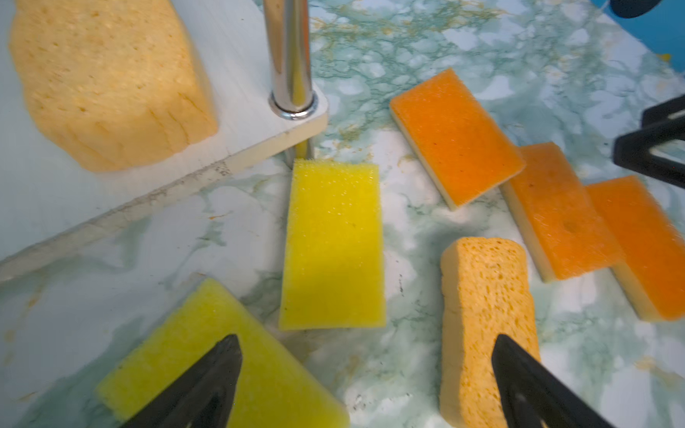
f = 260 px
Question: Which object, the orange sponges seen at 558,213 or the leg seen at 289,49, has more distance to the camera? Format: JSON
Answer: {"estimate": "orange sponges"}

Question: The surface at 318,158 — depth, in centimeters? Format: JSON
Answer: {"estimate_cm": 23.3}

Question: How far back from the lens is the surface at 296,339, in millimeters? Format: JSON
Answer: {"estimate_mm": 180}

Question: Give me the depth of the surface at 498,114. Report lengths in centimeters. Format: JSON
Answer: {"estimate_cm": 27.2}

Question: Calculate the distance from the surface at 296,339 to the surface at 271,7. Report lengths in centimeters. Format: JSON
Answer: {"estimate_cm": 17.7}

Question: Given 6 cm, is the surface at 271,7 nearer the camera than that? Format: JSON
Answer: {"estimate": false}

